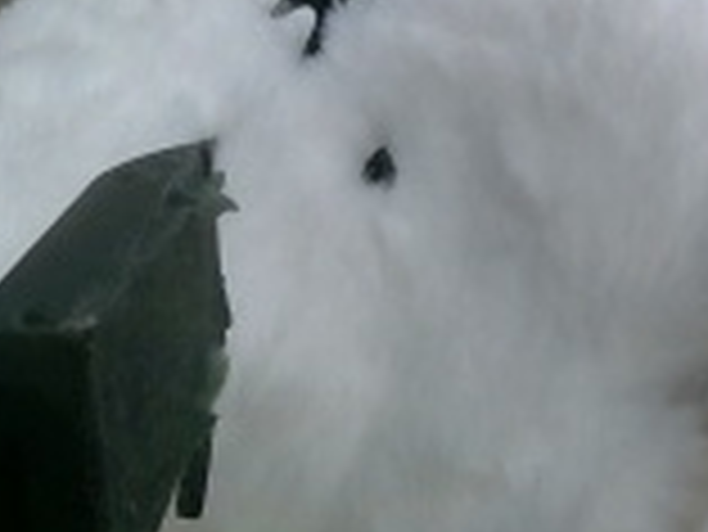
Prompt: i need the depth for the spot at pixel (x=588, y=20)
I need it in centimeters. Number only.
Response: 11

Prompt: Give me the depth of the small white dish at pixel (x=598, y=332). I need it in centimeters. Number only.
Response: no small white dish in view

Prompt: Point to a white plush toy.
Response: (x=489, y=227)

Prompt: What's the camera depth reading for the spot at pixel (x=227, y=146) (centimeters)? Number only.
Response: 13

